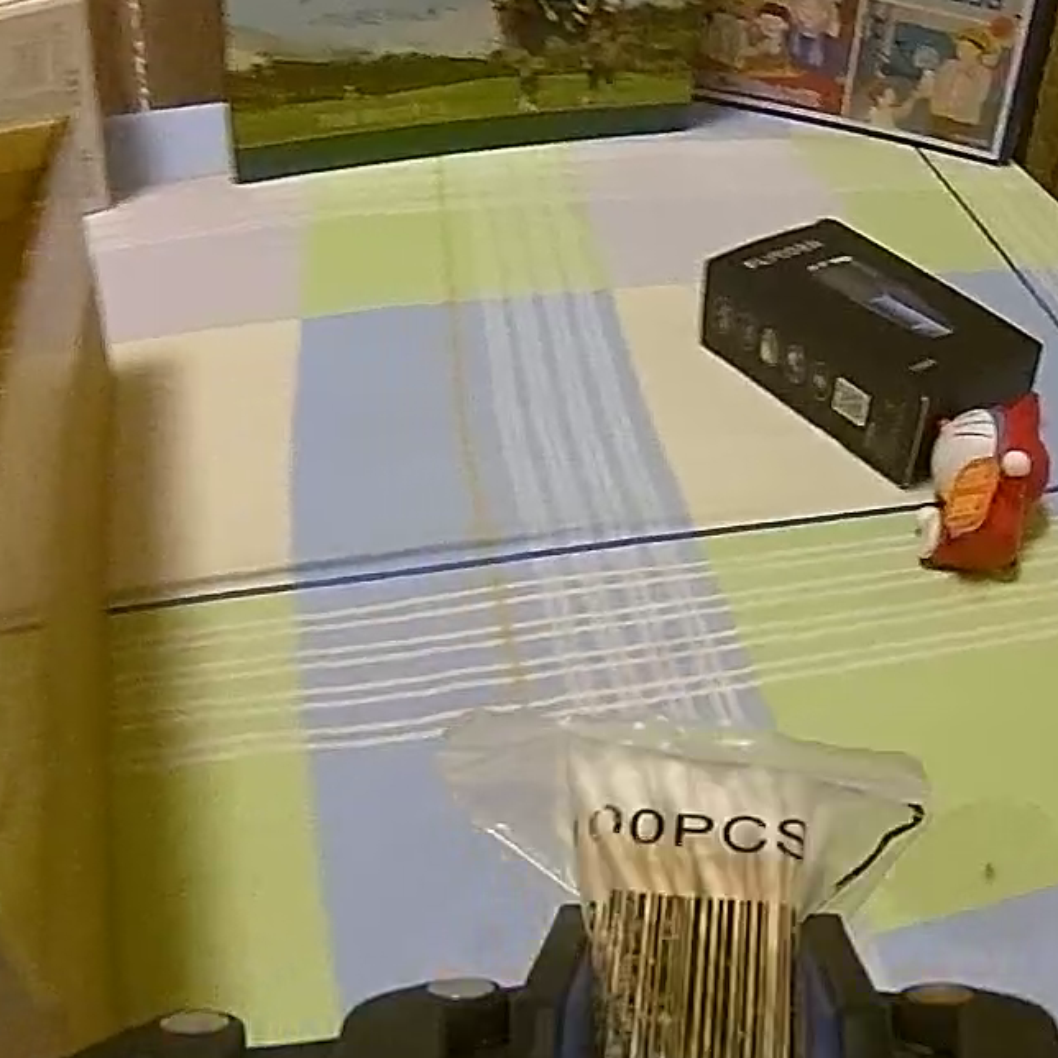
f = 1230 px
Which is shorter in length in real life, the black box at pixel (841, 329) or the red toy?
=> the red toy
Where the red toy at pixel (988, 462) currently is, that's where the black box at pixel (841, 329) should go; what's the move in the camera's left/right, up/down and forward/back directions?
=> right: 47 mm, then down: 60 mm, then back: 46 mm
